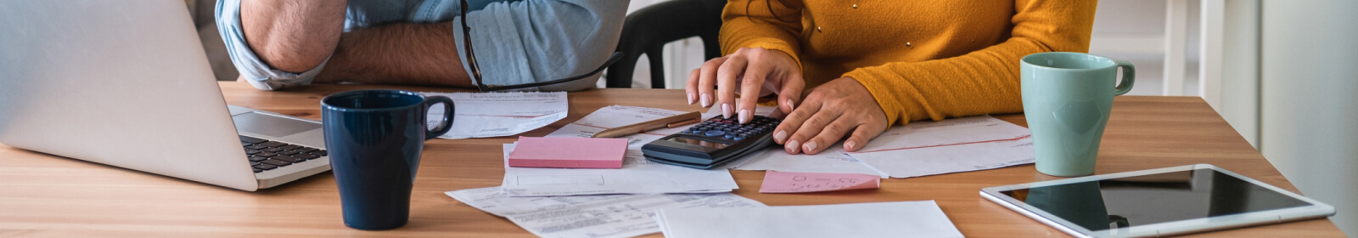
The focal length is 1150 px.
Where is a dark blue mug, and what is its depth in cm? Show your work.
Position in the image: (378, 151)
Edges: (366, 229), (389, 90)
Size in pixels = √((389 − 366)² + (229 − 90)²) = 141 px
Actual size ≈ 9.4 cm
Distance from the camera = focal length × actual size ÷ size in pixels = 1150 × 9.4 ÷ 141 = 76.7 cm
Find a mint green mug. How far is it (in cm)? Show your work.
Position in the image: (1069, 106)
Edges: (1056, 174), (1081, 53)
Size in pixels = √((1081 − 1056)² + (174 − 53)²) = 124 px
Actual size ≈ 10.0 cm
Distance from the camera = focal length × actual size ÷ size in pixels = 1150 × 10.0 ÷ 124 = 92.7 cm
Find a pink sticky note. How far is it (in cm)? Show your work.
Position in the image: (815, 183)
Edges: (760, 187), (880, 181)
Size in pixels = √((880 − 760)² + (187 − 181)²) = 120 px
Actual size ≈ 9.7 cm
Distance from the camera = focal length × actual size ÷ size in pixels = 1150 × 9.7 ÷ 120 = 93.0 cm
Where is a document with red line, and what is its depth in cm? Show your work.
Position in the image: (947, 147)
Edges: (839, 151), (1031, 140)
Size in pixels = √((1031 − 839)² + (151 − 140)²) = 192 px
Actual size ≈ 17.8 cm
Distance from the camera = focal length × actual size ÷ size in pixels = 1150 × 17.8 ÷ 192 = 106.6 cm
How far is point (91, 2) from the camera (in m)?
0.830
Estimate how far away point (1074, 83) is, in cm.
90.3
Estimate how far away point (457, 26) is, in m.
1.448
